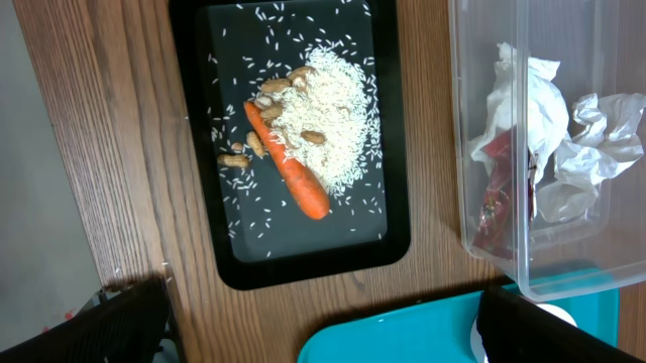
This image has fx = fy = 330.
Euclidean distance, fingertips → the carrot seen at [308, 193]?
about 8.5in
How far should you strafe to line up with the black tray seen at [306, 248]?
0.7in to the left
Quick check: fingertips to the black tray, along the approach axis, how far?
about 8.2in
